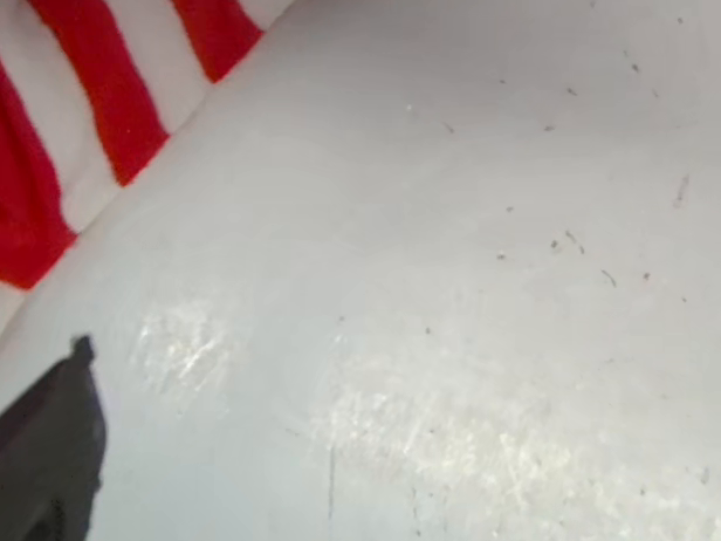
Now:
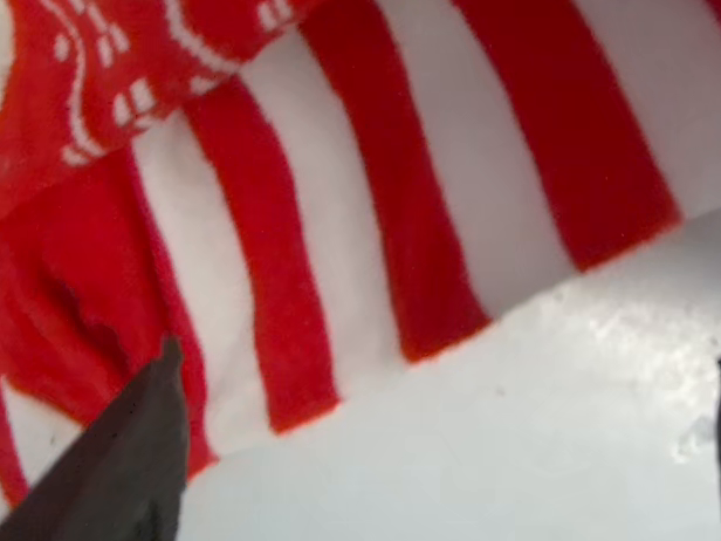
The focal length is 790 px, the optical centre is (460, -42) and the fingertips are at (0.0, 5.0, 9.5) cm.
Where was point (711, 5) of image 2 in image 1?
out of view
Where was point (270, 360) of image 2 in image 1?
[111, 137]
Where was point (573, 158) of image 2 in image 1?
out of view
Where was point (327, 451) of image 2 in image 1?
[166, 178]
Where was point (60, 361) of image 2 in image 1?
out of view
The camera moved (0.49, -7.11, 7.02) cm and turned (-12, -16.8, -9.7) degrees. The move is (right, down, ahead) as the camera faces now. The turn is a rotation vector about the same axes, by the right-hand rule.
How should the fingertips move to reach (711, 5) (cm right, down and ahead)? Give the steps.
In image 1: out of view, so can't triangulate
Depth ≈ 10.0 cm
Right of the camera = (x - centre x) · depth / focal length = (711 - 460) · 10.0 / 790 = 3.2 cm
Down from the camera = (y - centre y) · depth / focal length = (5 - (-42)) · 10.0 / 790 = 0.6 cm
Offset = (right, down, depth) - fingertips = (3.2, 0.6, 10.0) - (0.0, 5.0, 9.5) = (3.2, -4.4, 0.5) cm
Would the fingertips close on that exact spot? no
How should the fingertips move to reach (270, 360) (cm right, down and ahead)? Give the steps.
In image 1: (111, 137)
Lens distortion: small
Corrected for the turn = (111, 137) rotated by (12, 16.8, 9.7) degrees = (357, -76)
Parallax in y = -76 - 360 = -436 px
Pixels from centre = -76 - (-42) = -34 px
Depth = (focal length · move down - pixels from centre · move ahead) / parallax = (790 · (-7.11) - (-34) · 7.02) / (-436) = (-5616.9 - (-238.68)) / (-436) = -5378.22 / (-436) = 12.3 cm
Right of the camera ≈ -2.9 cm
Down from the camera ≈ 5.9 cm
Offset = (right, down, depth) - fingertips = (-2.9, 5.9, 12.3) - (0.0, 5.0, 9.5) = (-2.9, 0.9, 2.8) cm
Would the fingertips close on that exact spot? no
